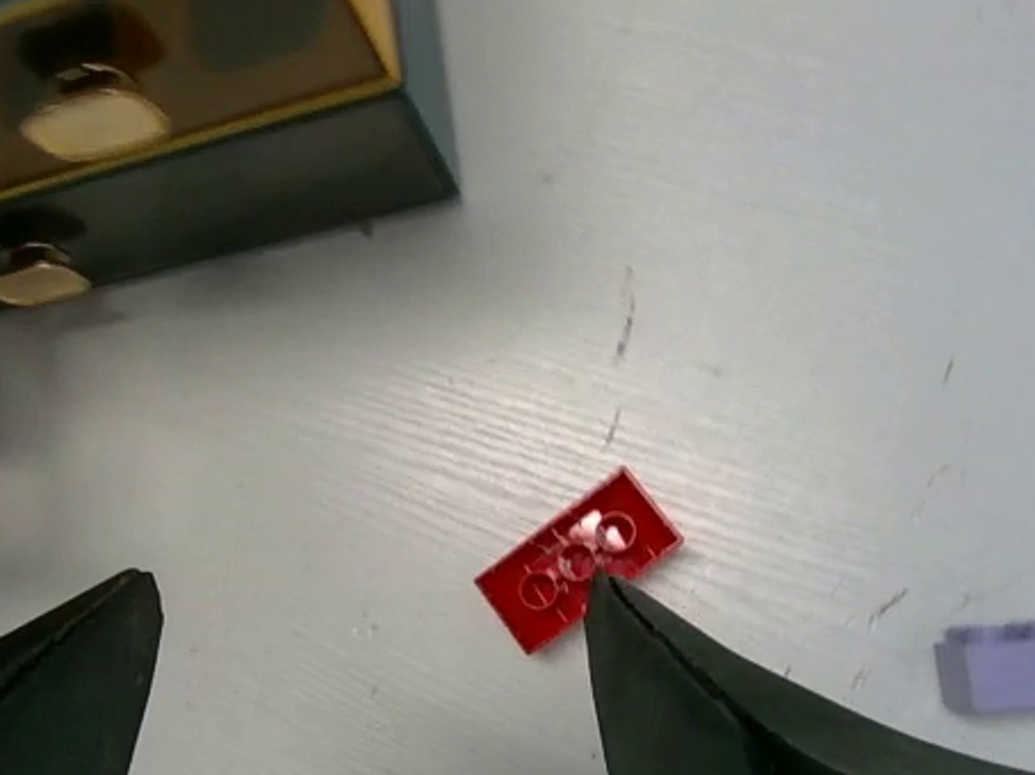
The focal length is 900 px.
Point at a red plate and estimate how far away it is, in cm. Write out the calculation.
Position in the image: (618, 532)
Edges: (503, 618), (654, 504)
Span in pixels = √((654 - 503)² + (618 - 504)²) = 189 px
True span ≈ 6.3 cm
Distance = focal length × true span / span in pixels = 900 × 6.3 / 189 = 30.0 cm
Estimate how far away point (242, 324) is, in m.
0.368
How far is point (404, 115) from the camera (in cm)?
28.5
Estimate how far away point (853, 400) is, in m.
0.299
